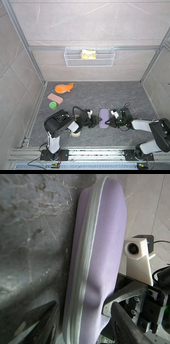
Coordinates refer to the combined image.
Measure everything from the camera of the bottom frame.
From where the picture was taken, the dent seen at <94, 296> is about 82 mm away.
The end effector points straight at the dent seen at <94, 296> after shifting 8 mm right and 22 mm up.
